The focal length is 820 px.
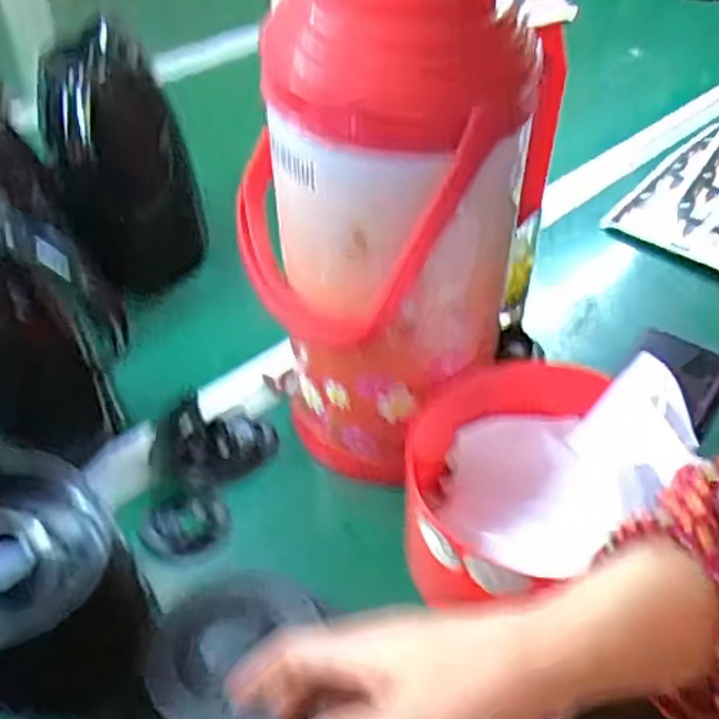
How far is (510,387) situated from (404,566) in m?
0.145

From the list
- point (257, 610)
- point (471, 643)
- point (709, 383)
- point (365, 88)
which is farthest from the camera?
point (709, 383)

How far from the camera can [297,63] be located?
0.433 metres

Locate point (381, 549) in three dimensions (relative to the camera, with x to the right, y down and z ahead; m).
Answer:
(0.016, 0.134, 0.566)

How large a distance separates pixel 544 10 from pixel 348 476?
0.346 m

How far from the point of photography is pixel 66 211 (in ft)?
2.352

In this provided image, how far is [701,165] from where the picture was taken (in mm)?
945

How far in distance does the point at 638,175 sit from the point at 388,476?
1.781 feet

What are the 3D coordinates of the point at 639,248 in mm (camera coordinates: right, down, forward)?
(299, -117, 856)

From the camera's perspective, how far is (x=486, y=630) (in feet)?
1.077

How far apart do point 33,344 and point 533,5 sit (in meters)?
0.395

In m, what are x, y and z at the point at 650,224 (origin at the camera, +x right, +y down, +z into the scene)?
(0.318, -0.146, 0.875)

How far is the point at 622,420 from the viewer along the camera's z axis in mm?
522

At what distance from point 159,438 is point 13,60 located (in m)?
0.665

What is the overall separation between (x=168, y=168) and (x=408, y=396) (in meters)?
0.347

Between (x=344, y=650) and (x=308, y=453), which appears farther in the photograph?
(x=308, y=453)

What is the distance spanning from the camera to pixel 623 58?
1.231m

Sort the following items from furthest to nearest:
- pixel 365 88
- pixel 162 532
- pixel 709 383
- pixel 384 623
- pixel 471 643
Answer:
pixel 709 383
pixel 162 532
pixel 365 88
pixel 384 623
pixel 471 643

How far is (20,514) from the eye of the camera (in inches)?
19.30

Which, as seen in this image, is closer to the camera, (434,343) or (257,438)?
(434,343)

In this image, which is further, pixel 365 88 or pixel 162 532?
pixel 162 532

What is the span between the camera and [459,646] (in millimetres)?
323

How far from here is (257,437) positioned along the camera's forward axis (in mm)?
636
